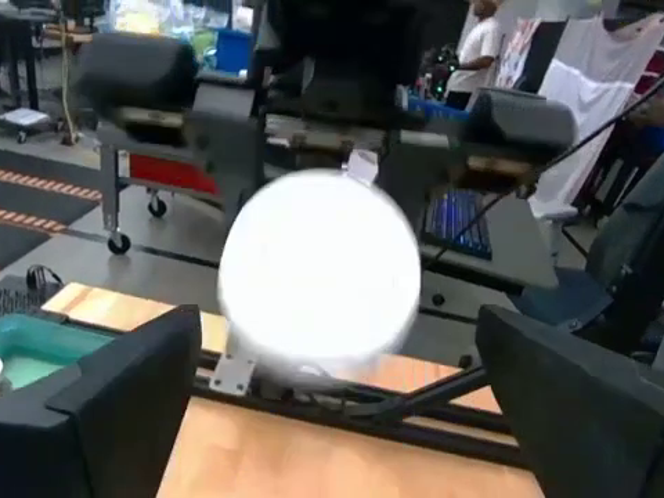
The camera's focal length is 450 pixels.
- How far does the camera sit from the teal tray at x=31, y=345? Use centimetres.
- 56.9 cm
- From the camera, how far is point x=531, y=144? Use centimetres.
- 16.9 cm
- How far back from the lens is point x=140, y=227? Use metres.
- 2.657 m
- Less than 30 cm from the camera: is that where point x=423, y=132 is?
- yep
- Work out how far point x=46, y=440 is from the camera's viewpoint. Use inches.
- 2.0 in
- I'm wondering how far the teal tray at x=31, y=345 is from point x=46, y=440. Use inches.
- 25.5 in
